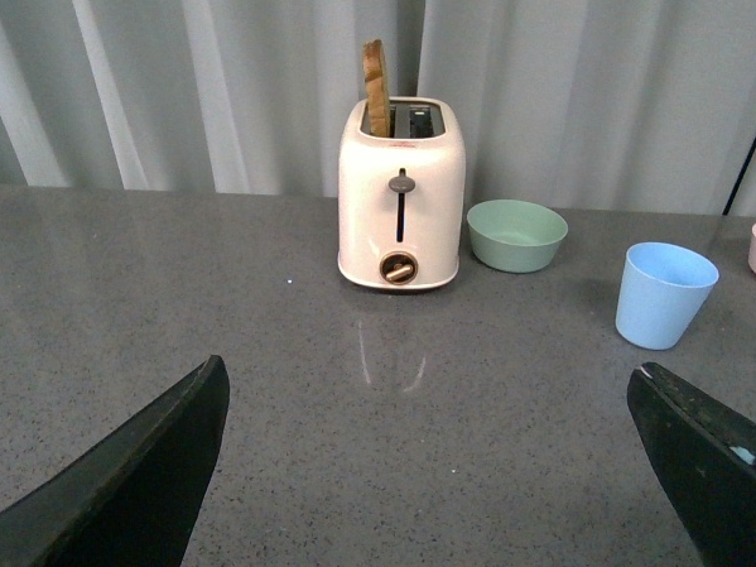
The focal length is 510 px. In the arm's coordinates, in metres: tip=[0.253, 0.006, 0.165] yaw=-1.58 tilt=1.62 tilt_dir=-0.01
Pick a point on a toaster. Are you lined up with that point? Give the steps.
Toaster: pixel (399, 193)
Spot straight below the gripper: below the image
Error right in the image ≈ 0.013 m
Error up in the image ≈ 0.375 m
Image right, in the arm's axes = (cos(yaw), sin(yaw)) = (cos(-1.58), sin(-1.58)) = (-0.009, -1.000)
Image up, in the arm's axes = (-sin(yaw), cos(yaw)) = (1.000, -0.009)
Move = error right × image right + error up × image up = 0.013 × (-0.009, -1.000) + 0.375 × (1.000, -0.009) = (0.375, -0.016) m
Target = tip + move = (0.253, 0.006) + (0.375, -0.016) = (0.628, -0.010) m
Distance to move = √(0.375² + (-0.016)²) = 0.375 m
Lined up (within 0.02 m)? 0.375 ≥ 0.02, so no
